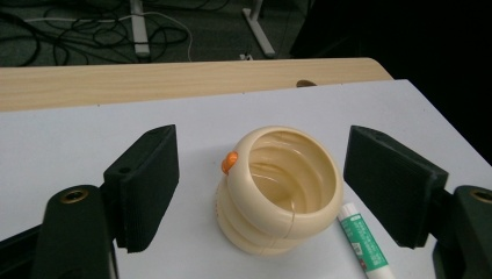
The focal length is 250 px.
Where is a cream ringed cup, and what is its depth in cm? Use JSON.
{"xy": [279, 188], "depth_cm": 28.4}
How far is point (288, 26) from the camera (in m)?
1.812
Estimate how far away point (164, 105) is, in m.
0.336
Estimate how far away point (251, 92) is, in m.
0.393
